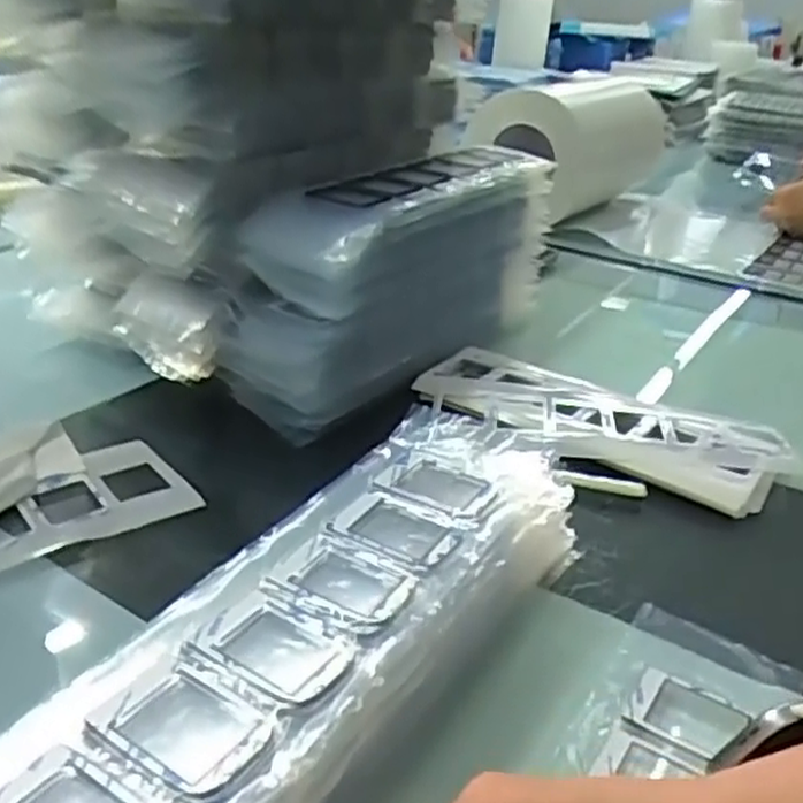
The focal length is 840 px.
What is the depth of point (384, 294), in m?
0.590
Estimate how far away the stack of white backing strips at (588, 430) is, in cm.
56.5
